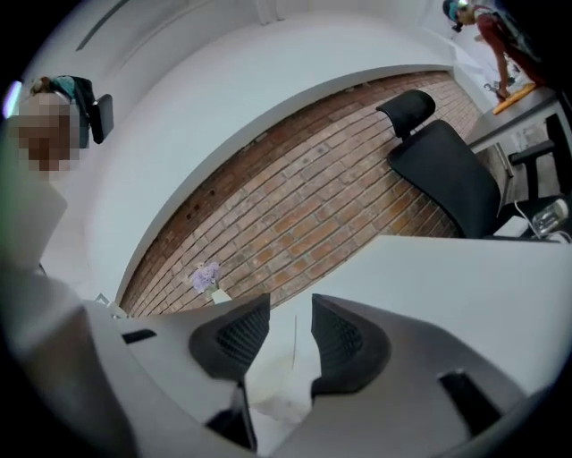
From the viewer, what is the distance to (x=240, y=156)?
61.9 cm

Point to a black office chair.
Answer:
(444, 170)

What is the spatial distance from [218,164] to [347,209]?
2.054 ft

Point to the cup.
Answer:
[277, 404]

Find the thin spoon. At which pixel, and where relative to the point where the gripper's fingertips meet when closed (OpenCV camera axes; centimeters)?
(294, 334), offset (2.6, 23.9, 21.2)

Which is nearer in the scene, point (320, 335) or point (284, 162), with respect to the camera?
point (320, 335)

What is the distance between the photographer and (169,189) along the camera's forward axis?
20.13 inches

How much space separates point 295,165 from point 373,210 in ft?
1.33

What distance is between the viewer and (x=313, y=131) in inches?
22.62

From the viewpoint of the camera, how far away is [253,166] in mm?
609

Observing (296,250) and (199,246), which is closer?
(296,250)

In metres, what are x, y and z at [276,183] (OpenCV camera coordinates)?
(-0.050, -0.203, 0.593)

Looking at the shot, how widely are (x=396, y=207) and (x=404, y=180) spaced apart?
0.509 ft

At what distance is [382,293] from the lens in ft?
0.80

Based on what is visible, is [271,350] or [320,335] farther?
[271,350]

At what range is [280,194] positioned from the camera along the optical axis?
23.22 inches

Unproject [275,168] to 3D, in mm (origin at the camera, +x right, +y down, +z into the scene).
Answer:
(-55, -279, 595)

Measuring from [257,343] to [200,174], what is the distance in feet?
2.25

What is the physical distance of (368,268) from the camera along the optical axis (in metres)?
0.37

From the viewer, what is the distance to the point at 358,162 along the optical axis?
1.793 ft
